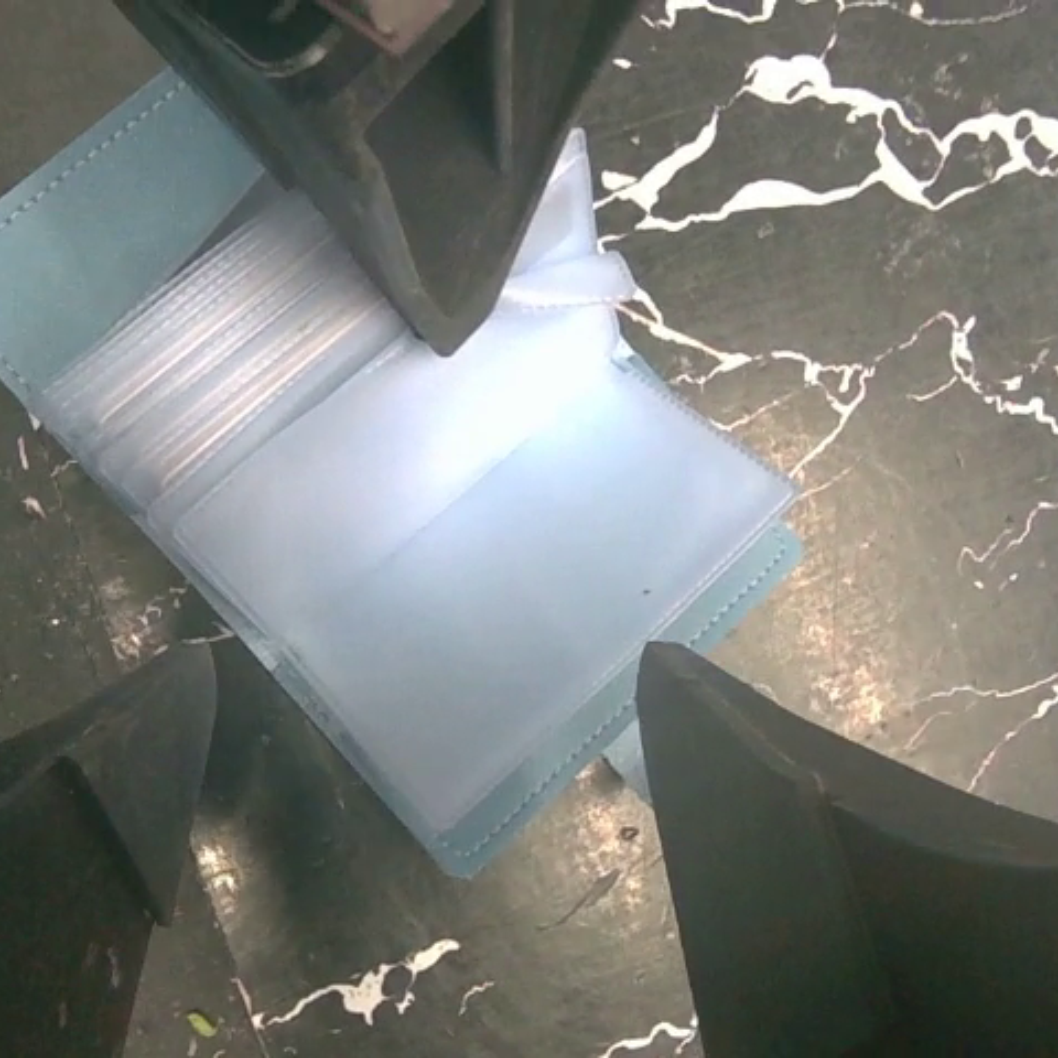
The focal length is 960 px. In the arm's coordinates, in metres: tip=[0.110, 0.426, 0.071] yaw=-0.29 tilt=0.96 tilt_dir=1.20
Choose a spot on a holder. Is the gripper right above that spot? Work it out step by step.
Holder: pixel (492, 574)
Spot straight below the gripper: (370, 645)
Offset right in the picture: about 0.024 m
Offset up in the picture: about 0.014 m
Picture right, in the arm's axes = (cos(yaw), sin(yaw)) = (cos(-0.29), sin(-0.29)) = (0.958, -0.286)
Picture up, in the arm's axes = (-sin(yaw), cos(yaw)) = (0.286, 0.958)
Move = offset right * picture right + offset up * picture up = 0.024 * (0.958, -0.286) + 0.014 * (0.286, 0.958) = (0.027, 0.007) m
New position = tip + move = (0.110, 0.426) + (0.027, 0.007) = (0.137, 0.433) m
Distance to move = sqrt(0.027^2 + 0.007^2) = 0.028 m
Lined up (within 0.02 m)? 0.028 >= 0.02, so no
